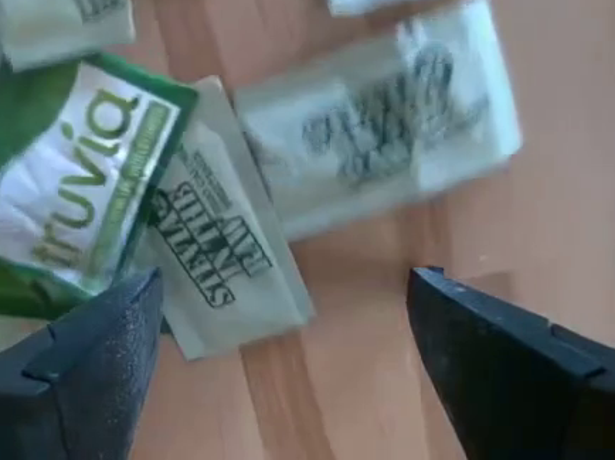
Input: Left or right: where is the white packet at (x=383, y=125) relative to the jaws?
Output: right
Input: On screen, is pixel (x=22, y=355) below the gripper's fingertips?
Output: yes
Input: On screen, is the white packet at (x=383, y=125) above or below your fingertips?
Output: above
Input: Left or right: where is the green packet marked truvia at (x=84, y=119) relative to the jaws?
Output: left
